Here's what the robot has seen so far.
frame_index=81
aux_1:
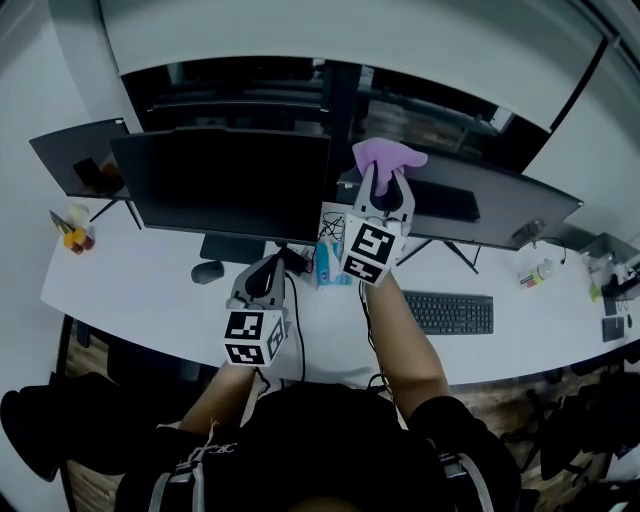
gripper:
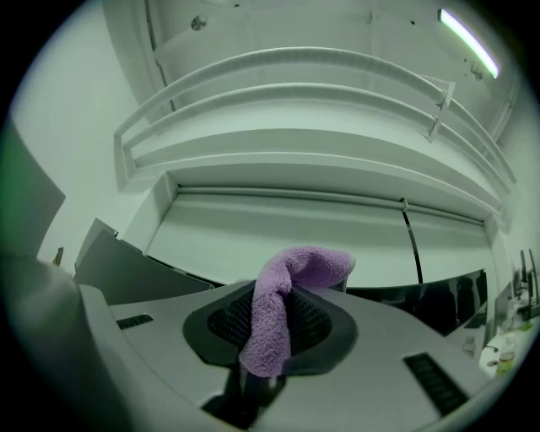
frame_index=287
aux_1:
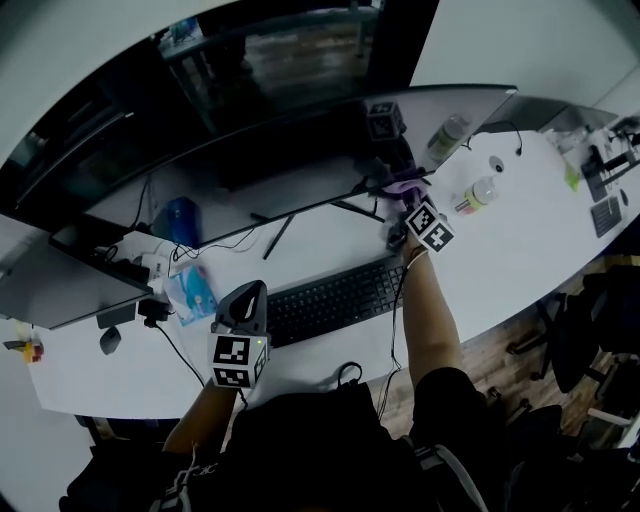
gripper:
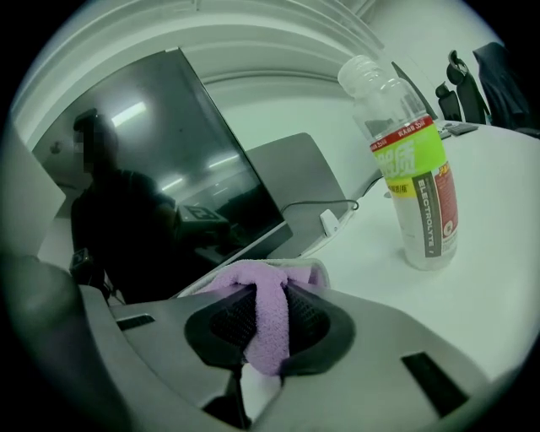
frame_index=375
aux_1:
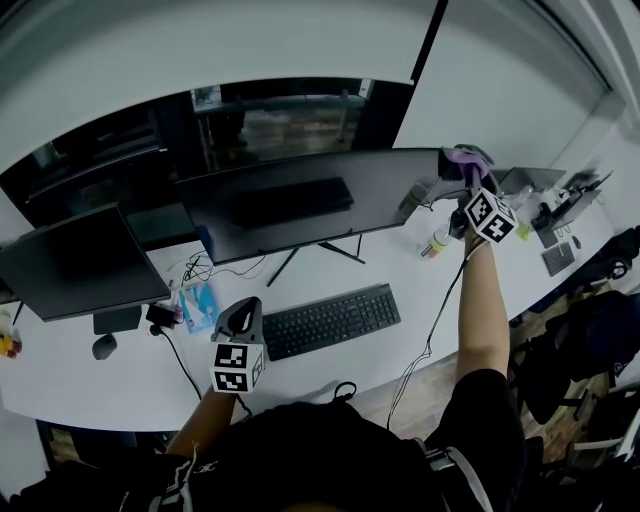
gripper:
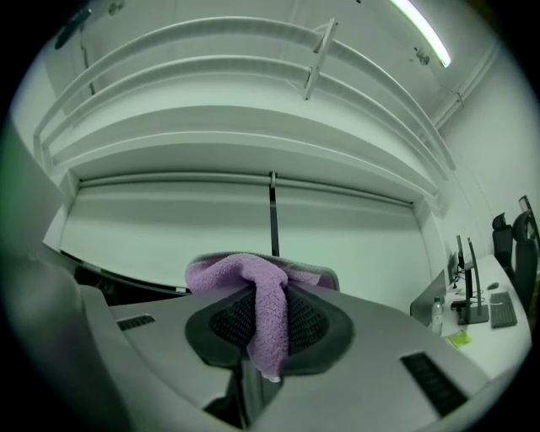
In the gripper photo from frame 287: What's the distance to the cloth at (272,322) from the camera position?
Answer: 3.2 inches
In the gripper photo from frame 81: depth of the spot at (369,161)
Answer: 24.6 inches
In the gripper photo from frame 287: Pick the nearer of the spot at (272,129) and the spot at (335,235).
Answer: The spot at (335,235)
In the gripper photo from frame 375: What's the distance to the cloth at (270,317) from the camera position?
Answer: 3.3 inches
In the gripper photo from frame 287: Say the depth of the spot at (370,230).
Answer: 9.1 inches
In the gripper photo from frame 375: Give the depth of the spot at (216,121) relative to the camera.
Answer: 23.7 inches
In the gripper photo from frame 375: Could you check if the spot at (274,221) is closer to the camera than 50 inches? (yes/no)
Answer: Yes
